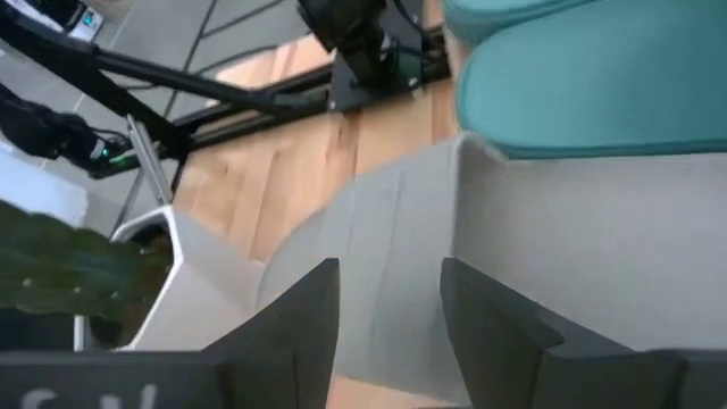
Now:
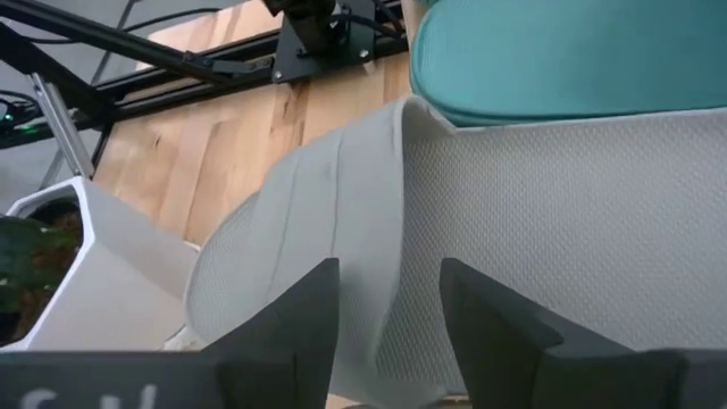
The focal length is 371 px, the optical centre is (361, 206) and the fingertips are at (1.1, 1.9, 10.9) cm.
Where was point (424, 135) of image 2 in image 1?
[479, 167]
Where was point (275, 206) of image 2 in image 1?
[337, 228]
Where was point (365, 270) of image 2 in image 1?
[414, 286]
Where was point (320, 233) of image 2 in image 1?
[377, 251]
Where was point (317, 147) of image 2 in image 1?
[378, 175]
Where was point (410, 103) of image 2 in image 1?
[467, 142]
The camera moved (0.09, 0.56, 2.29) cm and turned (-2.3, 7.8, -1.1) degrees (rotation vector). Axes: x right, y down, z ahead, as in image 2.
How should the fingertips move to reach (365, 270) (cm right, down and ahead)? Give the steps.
Same point in image 1: (414, 286)
Lens distortion: small
Without the rotation = (414, 286) rotated by (2.3, -7.8, 1.1) degrees = (362, 270)
Disparity in x = 362 - 365 = -3 px, too small to triangulate
Depth: about 11.3 cm
Right of the camera = (x - centre x) * depth / focal length = (365 - 361) * 11.3 / 371 = 0.1 cm
Down from the camera = (y - centre y) * depth / focal length = (270 - 206) * 11.3 / 371 = 1.9 cm
From the fingertips = (right, down, depth) - fingertips = (0.1, 1.9, 11.3) - (1.1, 1.9, 10.9) = (-1.0, 0.0, 0.4) cm
Between the fingers? yes
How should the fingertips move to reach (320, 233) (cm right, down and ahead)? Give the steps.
Same point in image 1: (377, 251)
Lens distortion: small
Without the rotation = (377, 251) rotated by (2.3, -7.8, 1.1) degrees = (326, 236)
Disparity in x = 326 - 320 = 6 px, too small to triangulate
Depth: about 12.8 cm
Right of the camera = (x - centre x) * depth / focal length = (320 - 361) * 12.8 / 371 = -1.4 cm
Down from the camera = (y - centre y) * depth / focal length = (233 - 206) * 12.8 / 371 = 0.9 cm
From the fingertips = (right, down, depth) - fingertips = (-1.4, 0.9, 12.8) - (1.1, 1.9, 10.9) = (-2.5, -1.0, 1.9) cm
Between the fingers? no
